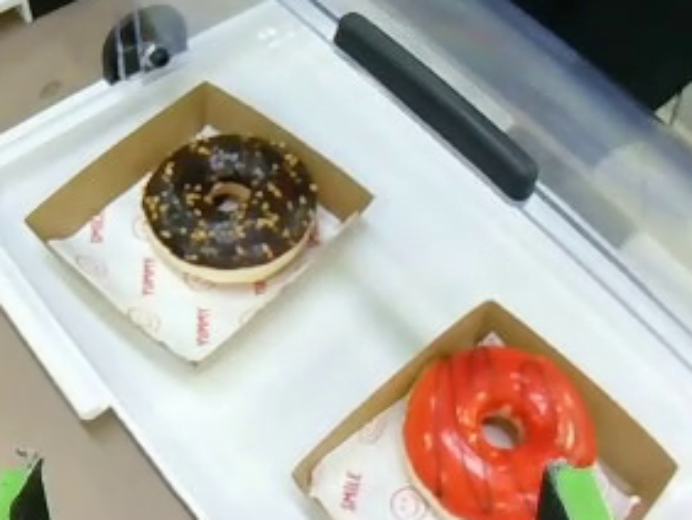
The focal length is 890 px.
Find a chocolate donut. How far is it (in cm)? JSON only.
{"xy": [234, 199], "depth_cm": 48.0}
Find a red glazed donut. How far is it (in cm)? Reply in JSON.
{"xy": [501, 388], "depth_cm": 40.8}
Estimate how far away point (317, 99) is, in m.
0.554
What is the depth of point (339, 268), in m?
0.486
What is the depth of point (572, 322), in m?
0.473
